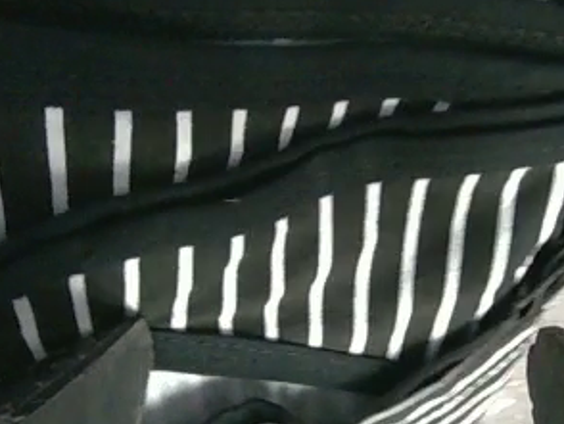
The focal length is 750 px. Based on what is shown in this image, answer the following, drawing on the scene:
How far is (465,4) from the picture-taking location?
0.113m

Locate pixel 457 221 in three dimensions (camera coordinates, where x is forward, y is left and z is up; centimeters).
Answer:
(14.5, -3.4, -0.2)

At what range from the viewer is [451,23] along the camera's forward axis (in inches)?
4.54

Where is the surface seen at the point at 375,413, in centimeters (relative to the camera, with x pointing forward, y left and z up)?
(16.8, -2.1, -4.6)

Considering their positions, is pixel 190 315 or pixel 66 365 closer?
pixel 66 365

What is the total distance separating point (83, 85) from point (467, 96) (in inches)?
2.46

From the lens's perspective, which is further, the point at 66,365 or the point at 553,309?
the point at 553,309

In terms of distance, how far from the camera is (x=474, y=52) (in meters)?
0.120

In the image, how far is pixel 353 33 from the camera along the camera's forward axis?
4.44 inches

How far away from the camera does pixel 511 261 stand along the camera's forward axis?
15.5 cm

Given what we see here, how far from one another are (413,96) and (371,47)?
1.4 centimetres

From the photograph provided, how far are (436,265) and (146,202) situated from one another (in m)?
0.064

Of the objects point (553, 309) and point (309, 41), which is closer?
point (309, 41)

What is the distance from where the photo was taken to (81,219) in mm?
111

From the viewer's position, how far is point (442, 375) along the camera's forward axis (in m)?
0.168

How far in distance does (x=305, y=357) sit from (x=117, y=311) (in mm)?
45

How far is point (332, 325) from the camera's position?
156mm

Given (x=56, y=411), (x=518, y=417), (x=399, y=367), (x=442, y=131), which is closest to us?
(x=56, y=411)

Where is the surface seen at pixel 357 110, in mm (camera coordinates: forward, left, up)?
(124, -13, 17)

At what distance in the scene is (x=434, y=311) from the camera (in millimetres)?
160

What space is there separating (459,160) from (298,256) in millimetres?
34

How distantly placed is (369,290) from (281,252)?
0.025 meters

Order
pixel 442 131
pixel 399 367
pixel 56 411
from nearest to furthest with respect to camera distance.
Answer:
pixel 56 411 → pixel 442 131 → pixel 399 367
